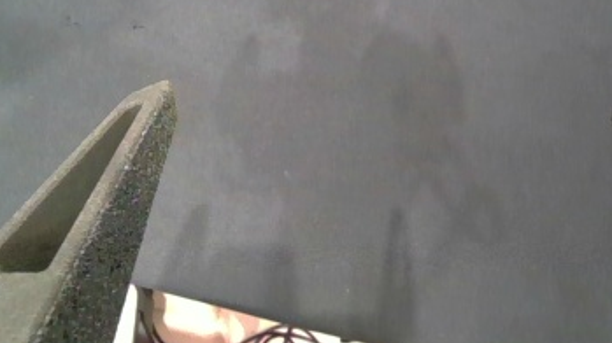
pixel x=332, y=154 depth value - 30.8 cm
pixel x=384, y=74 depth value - 31.5 cm
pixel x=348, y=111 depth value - 31.1 cm
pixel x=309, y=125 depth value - 30.7 cm
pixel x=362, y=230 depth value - 30.6 cm
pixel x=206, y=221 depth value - 29.7 cm
